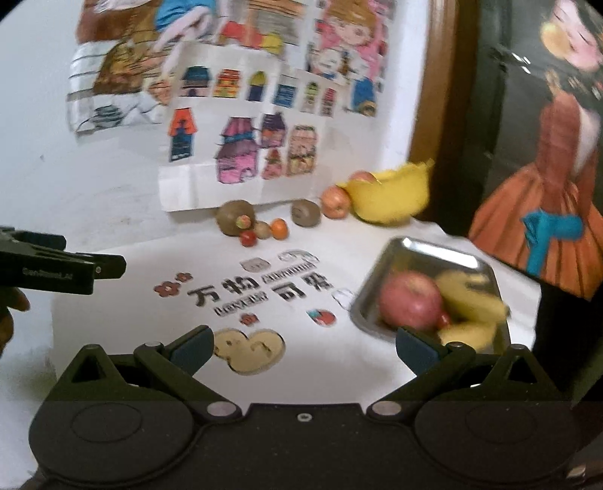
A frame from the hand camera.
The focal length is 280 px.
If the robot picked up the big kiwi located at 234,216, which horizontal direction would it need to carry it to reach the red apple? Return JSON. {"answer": "right"}
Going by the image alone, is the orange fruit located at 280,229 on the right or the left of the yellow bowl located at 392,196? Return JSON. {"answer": "left"}
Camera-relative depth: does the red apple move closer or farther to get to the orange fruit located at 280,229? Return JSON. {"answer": "farther"}
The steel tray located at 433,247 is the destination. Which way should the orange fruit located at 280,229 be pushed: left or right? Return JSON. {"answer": "right"}
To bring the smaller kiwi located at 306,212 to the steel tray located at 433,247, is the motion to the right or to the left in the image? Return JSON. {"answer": "right"}
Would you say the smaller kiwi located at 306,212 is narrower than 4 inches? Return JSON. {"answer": true}
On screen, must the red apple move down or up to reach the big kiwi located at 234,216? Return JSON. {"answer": "up"}
